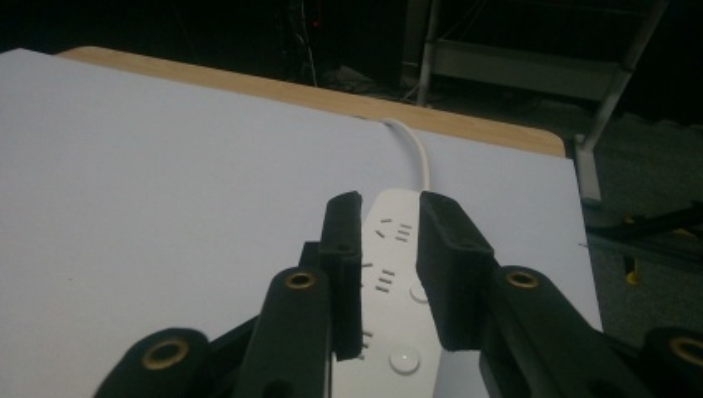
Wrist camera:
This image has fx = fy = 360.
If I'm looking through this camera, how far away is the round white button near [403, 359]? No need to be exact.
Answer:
about 7 in
